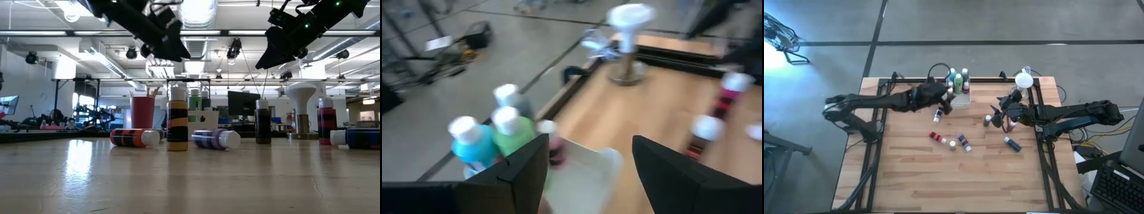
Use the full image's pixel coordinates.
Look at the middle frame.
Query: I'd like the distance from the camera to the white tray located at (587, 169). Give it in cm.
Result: 33.8 centimetres
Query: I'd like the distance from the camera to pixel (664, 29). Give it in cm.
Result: 246.9 centimetres
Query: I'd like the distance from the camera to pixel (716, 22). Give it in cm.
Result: 24.1 centimetres
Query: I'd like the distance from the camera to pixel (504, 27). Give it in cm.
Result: 321.9 centimetres
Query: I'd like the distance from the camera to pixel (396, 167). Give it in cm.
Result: 145.5 centimetres
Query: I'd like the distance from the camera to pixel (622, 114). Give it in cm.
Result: 42.7 centimetres
